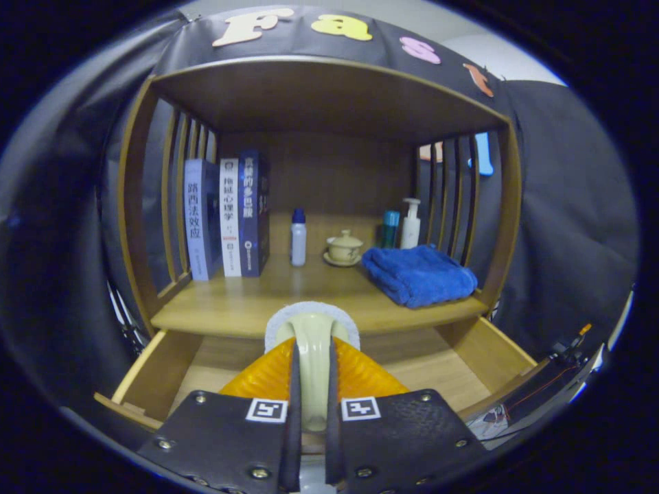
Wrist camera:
* **distance from camera to the open wooden drawer at pixel column 421, row 367:** 305 millimeters
* **depth reading for pixel column 153, row 177:** 429 millimeters
* **sensor-to-pixel column 190, row 192 distance:** 320 millimeters
